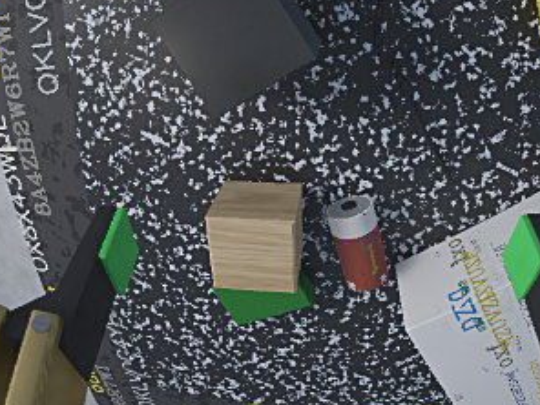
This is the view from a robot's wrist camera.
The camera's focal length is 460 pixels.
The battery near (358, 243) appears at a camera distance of 9.5 in.
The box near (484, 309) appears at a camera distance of 8.3 in.
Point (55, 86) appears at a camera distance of 9.9 in.
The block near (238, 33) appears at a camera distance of 6.8 in.
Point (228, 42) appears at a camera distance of 6.9 in.
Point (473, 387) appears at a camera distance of 9.4 in.
